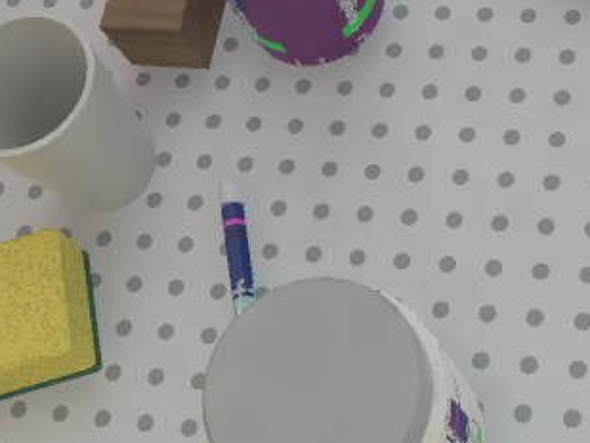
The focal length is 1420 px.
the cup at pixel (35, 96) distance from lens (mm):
651
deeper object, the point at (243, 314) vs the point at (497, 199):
point at (497, 199)
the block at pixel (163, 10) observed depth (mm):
652
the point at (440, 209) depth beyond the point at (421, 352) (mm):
125
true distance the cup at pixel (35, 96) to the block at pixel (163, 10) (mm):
69
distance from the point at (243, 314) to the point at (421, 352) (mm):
67
